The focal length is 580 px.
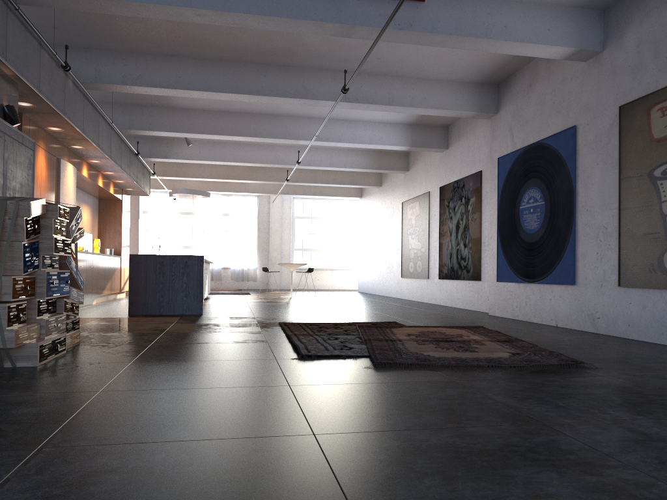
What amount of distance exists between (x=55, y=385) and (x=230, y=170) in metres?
14.5

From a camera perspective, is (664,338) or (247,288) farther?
(247,288)

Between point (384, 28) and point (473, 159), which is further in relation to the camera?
point (473, 159)

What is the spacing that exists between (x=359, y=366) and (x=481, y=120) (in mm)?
7942

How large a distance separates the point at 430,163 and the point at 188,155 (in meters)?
6.00

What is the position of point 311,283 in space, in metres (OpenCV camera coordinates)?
(-1.93, 0.86, 23.72)

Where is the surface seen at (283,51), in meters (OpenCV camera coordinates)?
(-1.11, -3.12, 8.51)

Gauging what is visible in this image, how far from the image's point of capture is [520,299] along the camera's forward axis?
9.01m

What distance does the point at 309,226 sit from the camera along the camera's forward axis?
23.9 metres

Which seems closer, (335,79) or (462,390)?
(462,390)

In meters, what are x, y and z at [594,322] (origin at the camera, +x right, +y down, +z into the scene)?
(2.94, 0.75, 7.18)

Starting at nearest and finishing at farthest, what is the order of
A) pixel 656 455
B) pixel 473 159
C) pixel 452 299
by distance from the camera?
pixel 656 455, pixel 473 159, pixel 452 299

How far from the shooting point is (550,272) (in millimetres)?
8175

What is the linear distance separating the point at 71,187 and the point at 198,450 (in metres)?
8.55

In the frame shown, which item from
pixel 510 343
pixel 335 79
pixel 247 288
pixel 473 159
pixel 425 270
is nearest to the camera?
pixel 510 343

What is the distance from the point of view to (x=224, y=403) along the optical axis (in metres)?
3.09

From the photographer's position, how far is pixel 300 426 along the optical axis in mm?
2650

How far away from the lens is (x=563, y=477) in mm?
2028

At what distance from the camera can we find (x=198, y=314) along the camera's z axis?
9347 millimetres

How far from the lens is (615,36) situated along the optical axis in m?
6.87

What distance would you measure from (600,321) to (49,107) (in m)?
7.30

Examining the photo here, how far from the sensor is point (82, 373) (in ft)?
12.9

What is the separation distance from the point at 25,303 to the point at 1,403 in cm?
150
